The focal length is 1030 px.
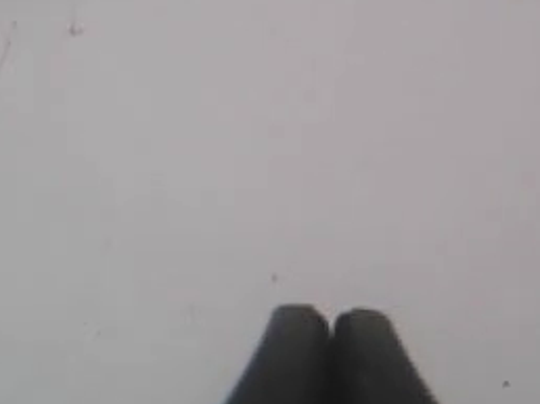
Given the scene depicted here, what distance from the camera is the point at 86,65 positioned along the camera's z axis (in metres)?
0.333

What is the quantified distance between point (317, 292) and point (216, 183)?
0.151 ft

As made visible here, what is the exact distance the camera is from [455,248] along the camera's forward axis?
0.308 m

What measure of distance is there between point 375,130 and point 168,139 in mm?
65

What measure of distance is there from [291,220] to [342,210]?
0.051 ft

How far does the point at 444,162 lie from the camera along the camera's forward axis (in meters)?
0.313

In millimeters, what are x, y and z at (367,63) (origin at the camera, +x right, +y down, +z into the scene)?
(31, -44, 323)

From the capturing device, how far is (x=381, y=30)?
32.4cm

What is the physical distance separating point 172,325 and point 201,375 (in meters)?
0.017

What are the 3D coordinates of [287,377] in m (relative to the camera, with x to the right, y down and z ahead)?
(0.002, 0.017, 0.099)

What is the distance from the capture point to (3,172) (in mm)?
329

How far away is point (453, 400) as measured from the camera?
11.82 inches

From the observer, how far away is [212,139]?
1.060 feet

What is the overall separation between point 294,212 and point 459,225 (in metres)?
0.050

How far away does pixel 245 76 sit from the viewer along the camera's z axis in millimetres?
326

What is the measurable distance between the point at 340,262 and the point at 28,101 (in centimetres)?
11.2

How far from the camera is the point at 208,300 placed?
0.314 m

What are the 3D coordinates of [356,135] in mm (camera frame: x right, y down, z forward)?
(27, -21, 319)
